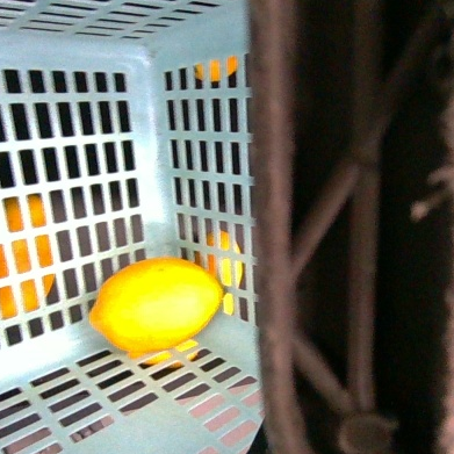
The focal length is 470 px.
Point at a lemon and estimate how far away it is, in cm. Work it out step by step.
Pixel: (157, 302)
Opposite edges: (114, 344), (195, 264)
Size in the image = sqrt((195 - 114)^2 + (344 - 264)^2) = 114 px
True size ≈ 7.5 cm
Distance = focal length * true size / size in the image = 470 * 7.5 / 114 = 30.9 cm
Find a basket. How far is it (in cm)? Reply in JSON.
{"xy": [64, 93], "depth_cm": 28.7}
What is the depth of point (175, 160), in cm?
33.8
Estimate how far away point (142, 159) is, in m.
0.331
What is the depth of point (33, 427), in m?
0.264
